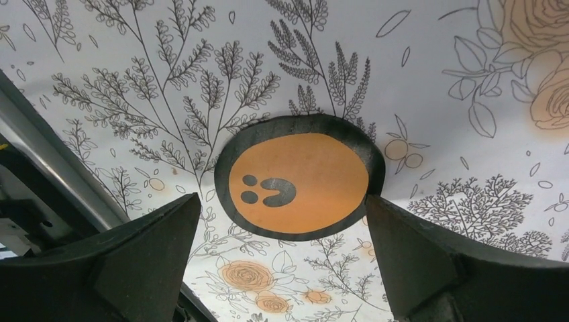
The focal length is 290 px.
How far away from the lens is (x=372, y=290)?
0.205 m

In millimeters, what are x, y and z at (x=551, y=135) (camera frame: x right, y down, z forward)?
(114, -12, 122)

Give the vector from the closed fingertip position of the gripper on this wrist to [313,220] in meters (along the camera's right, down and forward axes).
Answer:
(0.018, 0.014, 0.017)

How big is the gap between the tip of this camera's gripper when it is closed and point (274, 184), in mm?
9

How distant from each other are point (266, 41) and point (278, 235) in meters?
0.113

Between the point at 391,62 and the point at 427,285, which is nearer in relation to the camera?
the point at 427,285

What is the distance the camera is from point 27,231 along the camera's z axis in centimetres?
19.5

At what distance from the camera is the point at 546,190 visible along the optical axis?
139 millimetres

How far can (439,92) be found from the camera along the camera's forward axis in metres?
0.116

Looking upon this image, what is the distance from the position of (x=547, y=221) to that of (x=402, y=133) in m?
0.099

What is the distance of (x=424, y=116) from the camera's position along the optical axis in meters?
0.123

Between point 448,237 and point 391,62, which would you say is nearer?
point 448,237

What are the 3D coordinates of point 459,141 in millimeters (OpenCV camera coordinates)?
(78, -10, 128)

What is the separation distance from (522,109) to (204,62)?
132 mm

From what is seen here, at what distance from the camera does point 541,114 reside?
4.61 inches

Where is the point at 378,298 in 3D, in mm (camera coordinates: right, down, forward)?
(68, 98, 210)

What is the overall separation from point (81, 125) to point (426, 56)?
0.533 feet

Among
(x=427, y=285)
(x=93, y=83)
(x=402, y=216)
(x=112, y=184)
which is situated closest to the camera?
(x=427, y=285)

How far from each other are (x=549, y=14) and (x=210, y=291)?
9.92 inches

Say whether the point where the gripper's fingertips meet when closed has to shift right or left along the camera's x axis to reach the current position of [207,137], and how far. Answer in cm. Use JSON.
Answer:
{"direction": "left", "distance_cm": 3.6}

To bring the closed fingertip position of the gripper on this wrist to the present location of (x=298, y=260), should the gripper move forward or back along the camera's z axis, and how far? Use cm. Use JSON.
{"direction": "forward", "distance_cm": 4.4}

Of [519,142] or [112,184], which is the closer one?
[519,142]

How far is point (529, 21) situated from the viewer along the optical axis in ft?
0.323

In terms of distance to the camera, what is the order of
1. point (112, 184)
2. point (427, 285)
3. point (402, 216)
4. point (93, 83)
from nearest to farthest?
point (427, 285) < point (402, 216) < point (93, 83) < point (112, 184)

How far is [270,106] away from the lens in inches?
5.03

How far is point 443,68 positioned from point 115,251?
0.127 m

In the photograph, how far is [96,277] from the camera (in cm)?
6.8
